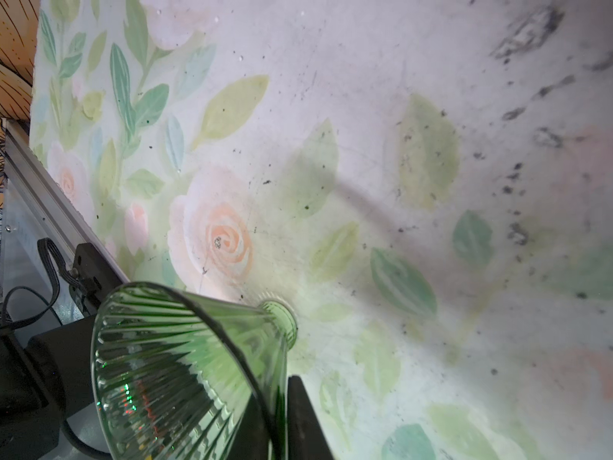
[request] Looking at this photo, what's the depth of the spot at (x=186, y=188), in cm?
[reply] The spot at (x=186, y=188) sits about 17.5 cm away.
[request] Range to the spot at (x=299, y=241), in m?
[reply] I'd say 0.144 m.
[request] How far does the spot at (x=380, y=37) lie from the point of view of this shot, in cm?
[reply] It's roughly 11.9 cm from the lens.
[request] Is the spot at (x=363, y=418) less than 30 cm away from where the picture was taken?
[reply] Yep.
